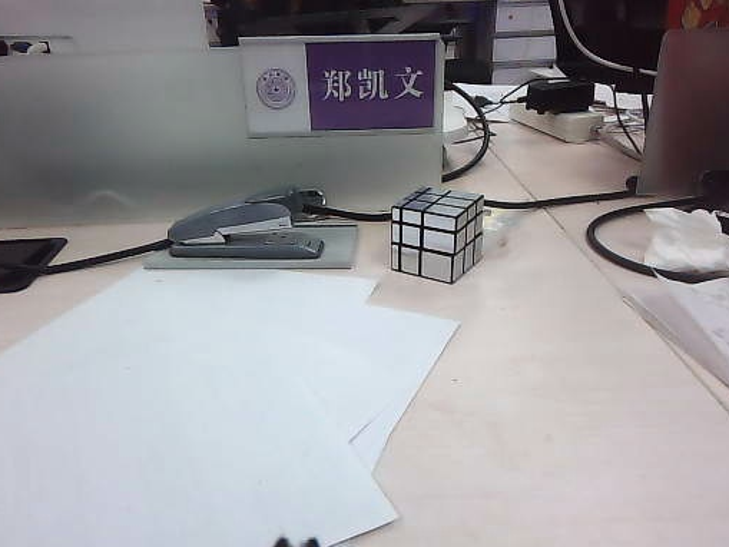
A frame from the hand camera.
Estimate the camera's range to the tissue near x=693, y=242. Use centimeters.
53.6 centimeters.
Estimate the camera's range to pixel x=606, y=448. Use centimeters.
34.4 centimeters.
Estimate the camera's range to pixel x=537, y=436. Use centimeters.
35.4 centimeters.
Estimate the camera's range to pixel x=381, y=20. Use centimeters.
79.9 centimeters.
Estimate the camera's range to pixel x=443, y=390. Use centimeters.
39.4 centimeters.
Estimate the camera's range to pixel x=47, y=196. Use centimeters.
66.1 centimeters.
